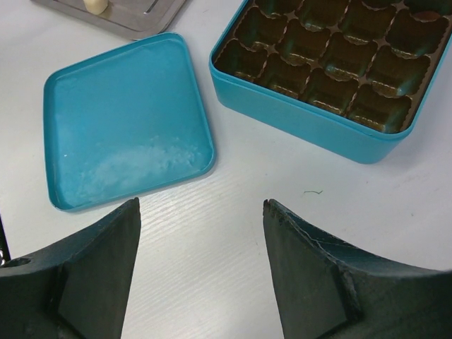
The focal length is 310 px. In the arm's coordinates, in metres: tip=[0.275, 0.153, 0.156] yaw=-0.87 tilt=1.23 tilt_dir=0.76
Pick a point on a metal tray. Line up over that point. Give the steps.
Metal tray: at (135, 19)
Going straight down, the gripper lands at: (228, 239)
Gap right in the picture: about -0.113 m
Gap up in the picture: about 0.281 m
Picture right, in the arm's axes = (cos(yaw), sin(yaw)) = (cos(-0.87), sin(-0.87)) = (0.645, -0.764)
Picture up, in the arm's axes = (-sin(yaw), cos(yaw)) = (0.764, 0.645)
Move = gap right * picture right + gap up * picture up = -0.113 * (0.645, -0.764) + 0.281 * (0.764, 0.645) = (0.142, 0.268) m
Target = tip + move = (0.275, 0.153) + (0.142, 0.268) = (0.417, 0.421) m
Distance to move = sqrt(0.142^2 + 0.268^2) = 0.303 m
Lined up before moving (within 0.02 m)? 0.303 >= 0.02, so no
